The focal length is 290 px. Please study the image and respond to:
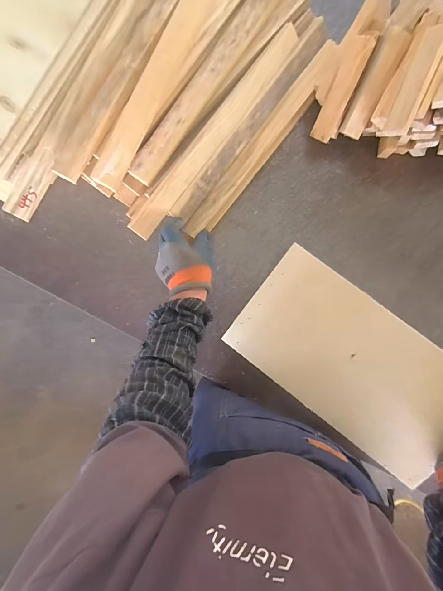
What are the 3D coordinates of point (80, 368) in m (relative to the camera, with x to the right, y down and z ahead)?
(-0.696, 0.360, 1.437)

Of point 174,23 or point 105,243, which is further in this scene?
point 105,243

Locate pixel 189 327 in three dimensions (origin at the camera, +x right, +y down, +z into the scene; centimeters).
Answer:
(-5.1, 5.0, 45.3)

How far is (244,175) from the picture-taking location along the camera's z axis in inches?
21.46

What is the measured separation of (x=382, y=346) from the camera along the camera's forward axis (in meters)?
0.505

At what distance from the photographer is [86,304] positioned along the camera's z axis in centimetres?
60.2

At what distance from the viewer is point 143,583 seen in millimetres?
182

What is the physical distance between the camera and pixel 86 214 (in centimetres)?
58.2

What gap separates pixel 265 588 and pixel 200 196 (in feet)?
1.688

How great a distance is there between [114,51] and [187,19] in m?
0.125

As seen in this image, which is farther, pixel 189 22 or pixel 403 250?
pixel 403 250

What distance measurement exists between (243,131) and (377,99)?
0.772ft

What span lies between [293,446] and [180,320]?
9.60 inches

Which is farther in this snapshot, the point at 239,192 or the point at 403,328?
the point at 239,192

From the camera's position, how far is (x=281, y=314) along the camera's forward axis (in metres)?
0.540

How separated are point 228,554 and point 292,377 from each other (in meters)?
0.353

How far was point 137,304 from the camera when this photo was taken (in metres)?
0.595

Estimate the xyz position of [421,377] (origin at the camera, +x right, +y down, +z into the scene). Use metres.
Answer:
(0.348, 0.143, 0.505)

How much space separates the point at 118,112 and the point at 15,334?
137.5 cm

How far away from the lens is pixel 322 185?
0.573 metres

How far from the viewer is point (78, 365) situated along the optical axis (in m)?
1.430
